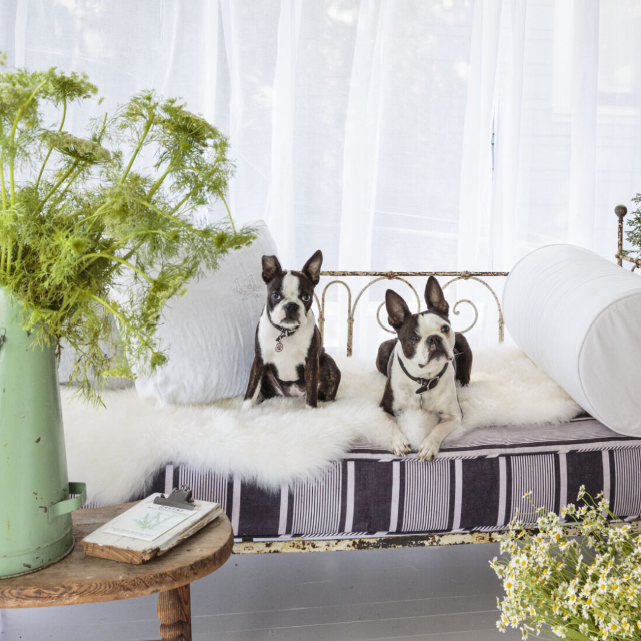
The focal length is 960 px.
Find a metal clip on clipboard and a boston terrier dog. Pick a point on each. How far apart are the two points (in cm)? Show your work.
Metal clip on clipboard: at (177, 498), depth ≈ 170.8 cm
Boston terrier dog: at (424, 367), depth ≈ 217.5 cm
Offset in the image plane ≈ 53.3 cm
Depth offset = 217.5 − 170.8 = 46.7 cm
Total distance = √(offset in the image plane² + depth offset²) = √(53.3² + 46.7²) = 70.9 cm
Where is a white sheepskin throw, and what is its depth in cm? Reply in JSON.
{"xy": [281, 427], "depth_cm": 205.0}
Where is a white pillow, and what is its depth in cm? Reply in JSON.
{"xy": [211, 330], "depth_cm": 222.3}
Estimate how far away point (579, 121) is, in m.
3.222
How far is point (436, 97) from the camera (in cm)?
314.3
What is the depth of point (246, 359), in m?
2.283
